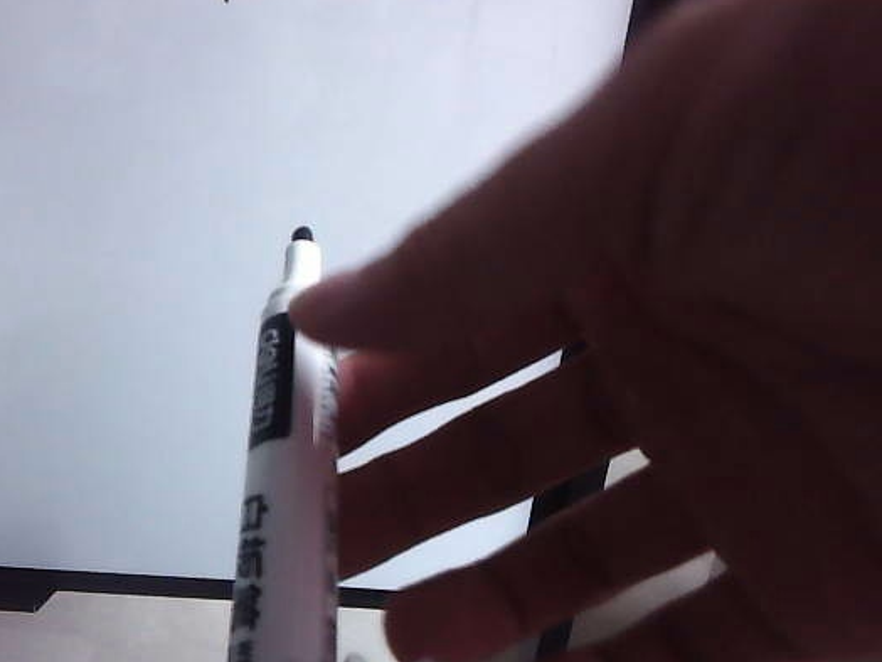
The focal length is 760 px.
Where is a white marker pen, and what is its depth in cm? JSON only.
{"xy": [281, 656], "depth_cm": 9.1}
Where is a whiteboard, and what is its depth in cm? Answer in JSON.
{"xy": [61, 184], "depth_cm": 41.1}
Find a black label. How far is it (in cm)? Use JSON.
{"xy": [273, 383], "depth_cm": 12.2}
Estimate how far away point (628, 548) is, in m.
0.130
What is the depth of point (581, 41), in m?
0.389
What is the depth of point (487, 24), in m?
0.385
